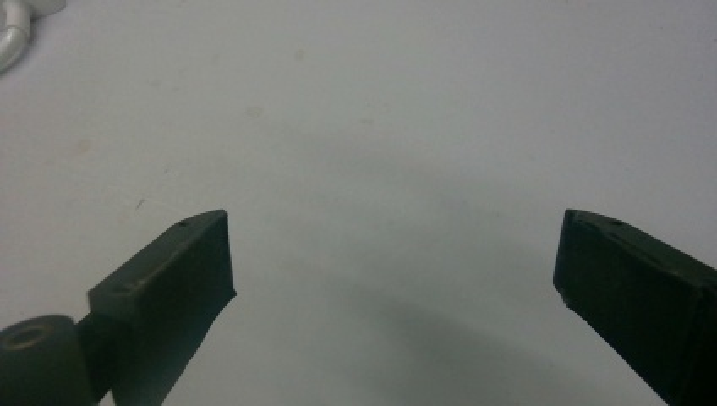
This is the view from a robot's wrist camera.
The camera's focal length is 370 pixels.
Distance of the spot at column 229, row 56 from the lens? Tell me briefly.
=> 20.2 cm or so.
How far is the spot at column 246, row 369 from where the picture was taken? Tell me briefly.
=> That's 13.6 cm.
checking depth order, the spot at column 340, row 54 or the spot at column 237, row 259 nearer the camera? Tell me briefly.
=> The spot at column 237, row 259, it seems.
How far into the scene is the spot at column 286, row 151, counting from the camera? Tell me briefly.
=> It's 17.3 cm away.
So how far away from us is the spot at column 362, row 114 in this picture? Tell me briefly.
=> Depth: 18.0 cm.
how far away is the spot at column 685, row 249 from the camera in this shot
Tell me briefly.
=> Its depth is about 14.5 cm.
